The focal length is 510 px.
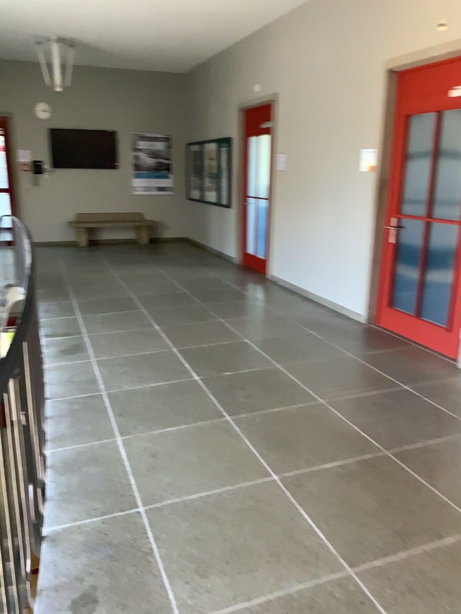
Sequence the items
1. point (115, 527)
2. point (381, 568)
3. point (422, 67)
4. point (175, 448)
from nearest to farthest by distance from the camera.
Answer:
1. point (381, 568)
2. point (115, 527)
3. point (175, 448)
4. point (422, 67)

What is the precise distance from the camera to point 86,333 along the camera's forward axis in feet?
15.6

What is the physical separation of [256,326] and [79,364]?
69.1 inches

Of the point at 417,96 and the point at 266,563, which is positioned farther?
the point at 417,96

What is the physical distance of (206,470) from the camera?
266cm

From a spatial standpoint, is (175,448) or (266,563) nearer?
(266,563)

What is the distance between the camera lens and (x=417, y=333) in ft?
14.9

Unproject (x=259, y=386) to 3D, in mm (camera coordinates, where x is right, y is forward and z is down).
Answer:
(215, 3699, 622)

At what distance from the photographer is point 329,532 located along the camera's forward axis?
2205mm

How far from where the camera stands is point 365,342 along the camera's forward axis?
15.1 ft

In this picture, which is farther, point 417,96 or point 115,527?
point 417,96

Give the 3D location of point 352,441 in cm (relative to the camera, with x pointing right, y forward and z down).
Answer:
(71, 296, 82)

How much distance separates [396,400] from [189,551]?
1941mm

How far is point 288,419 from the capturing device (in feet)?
10.5

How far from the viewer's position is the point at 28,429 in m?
2.03

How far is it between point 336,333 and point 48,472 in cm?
299

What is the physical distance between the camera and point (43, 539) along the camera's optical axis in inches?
84.4

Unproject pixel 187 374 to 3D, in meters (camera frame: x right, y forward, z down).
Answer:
(-0.32, 3.89, 0.56)

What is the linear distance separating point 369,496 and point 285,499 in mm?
406

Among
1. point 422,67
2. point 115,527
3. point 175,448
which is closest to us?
point 115,527

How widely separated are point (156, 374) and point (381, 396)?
1653 millimetres

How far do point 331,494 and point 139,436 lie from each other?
1.15m

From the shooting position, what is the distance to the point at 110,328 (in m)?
4.88
